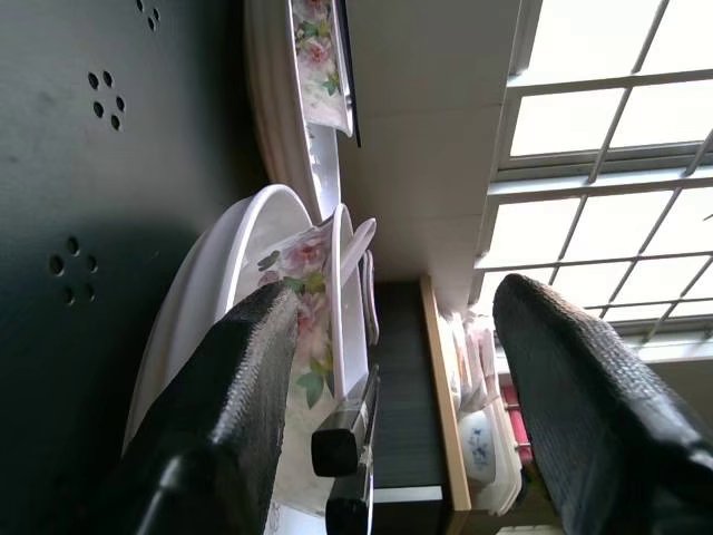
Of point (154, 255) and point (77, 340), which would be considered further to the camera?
point (154, 255)

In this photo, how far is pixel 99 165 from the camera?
0.140 meters

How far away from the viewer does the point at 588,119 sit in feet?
2.576

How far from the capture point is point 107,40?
0.150 meters

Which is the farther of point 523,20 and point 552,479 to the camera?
point 523,20

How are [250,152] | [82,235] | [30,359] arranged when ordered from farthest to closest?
[250,152]
[82,235]
[30,359]

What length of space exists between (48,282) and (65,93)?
0.180ft

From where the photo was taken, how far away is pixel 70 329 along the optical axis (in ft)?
0.395

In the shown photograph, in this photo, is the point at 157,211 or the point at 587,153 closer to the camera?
the point at 157,211

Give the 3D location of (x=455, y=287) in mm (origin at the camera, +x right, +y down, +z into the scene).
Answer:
(201, 48, 914)

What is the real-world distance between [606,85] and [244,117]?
694 mm

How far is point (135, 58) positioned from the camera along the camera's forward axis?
0.546ft

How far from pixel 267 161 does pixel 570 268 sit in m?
1.002

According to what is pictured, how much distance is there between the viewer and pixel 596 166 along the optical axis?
858 mm

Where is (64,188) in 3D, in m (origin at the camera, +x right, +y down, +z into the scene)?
(-0.080, -0.020, 0.123)

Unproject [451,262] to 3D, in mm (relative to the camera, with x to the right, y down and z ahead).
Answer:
(183, -1, 860)

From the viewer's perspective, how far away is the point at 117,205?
5.76 inches

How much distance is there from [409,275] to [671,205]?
597 millimetres

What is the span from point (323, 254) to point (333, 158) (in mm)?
302

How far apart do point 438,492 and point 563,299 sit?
64.7cm

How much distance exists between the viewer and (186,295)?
0.432ft

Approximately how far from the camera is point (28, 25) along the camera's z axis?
0.117 meters

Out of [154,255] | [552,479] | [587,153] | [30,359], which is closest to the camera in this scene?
[552,479]
